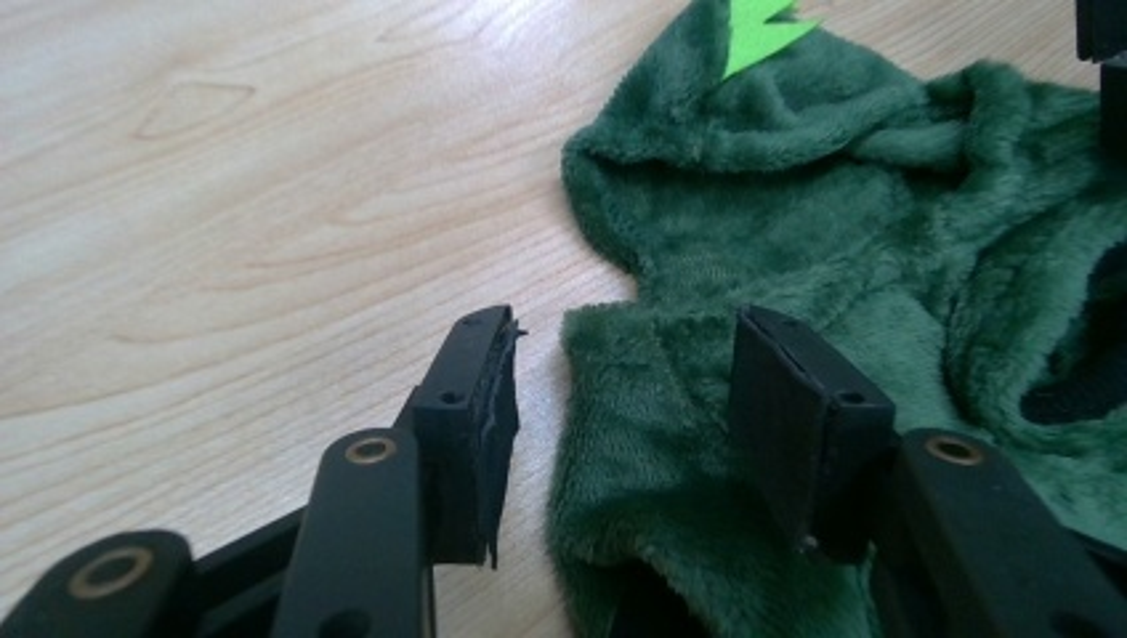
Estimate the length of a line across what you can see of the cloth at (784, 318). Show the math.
Actual size ≈ 11.9 cm
Edge pixels: (566, 316), (1106, 322)
Size in the image = √((1106 - 566)² + (322 - 316)²) = 540 px
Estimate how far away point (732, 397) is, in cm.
10.8
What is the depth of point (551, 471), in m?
0.124
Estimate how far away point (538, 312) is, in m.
0.139
